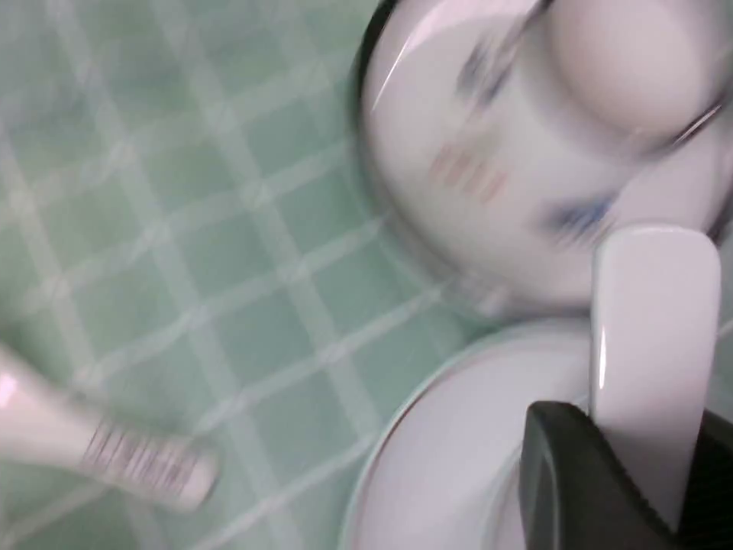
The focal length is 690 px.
(1) Depth of the spot at x=298, y=392 from the viewer in inches? Round it.
Solution: About 11 in
(2) I need the actual distance from the spot at x=70, y=339 to the spot at x=298, y=392, not the on-screen one. Report lengths in inches. Round it.
Solution: About 4 in
(3) What's the camera's distance to the spot at x=257, y=455 in inches? Round it.
Solution: About 11 in
(4) For the spot at x=290, y=86 and the spot at x=70, y=339, which is farther from the camera?
Solution: The spot at x=290, y=86
(5) From the viewpoint of this shot, is the spot at x=402, y=391 under 5 in away?
Solution: No
(6) Checking: how far is the spot at x=239, y=269 from the spot at x=17, y=210 in inches? Round it.
Solution: About 4 in
(7) The spot at x=17, y=210: less than 9 in from camera?
Solution: No
